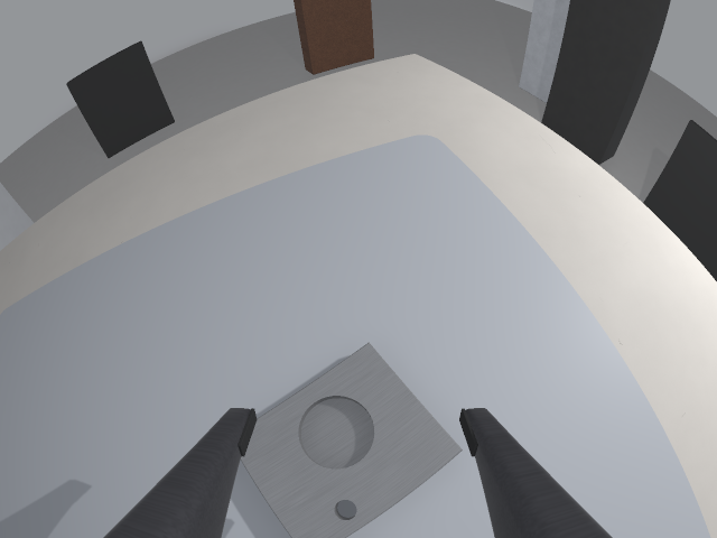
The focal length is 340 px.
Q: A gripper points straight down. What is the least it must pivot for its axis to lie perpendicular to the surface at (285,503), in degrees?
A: 0°
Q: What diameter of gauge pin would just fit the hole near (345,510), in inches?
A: 0.3 inches
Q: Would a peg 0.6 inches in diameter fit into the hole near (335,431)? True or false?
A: true
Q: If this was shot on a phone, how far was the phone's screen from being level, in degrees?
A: 35°
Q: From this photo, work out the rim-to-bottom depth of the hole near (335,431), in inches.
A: 0.2 inches
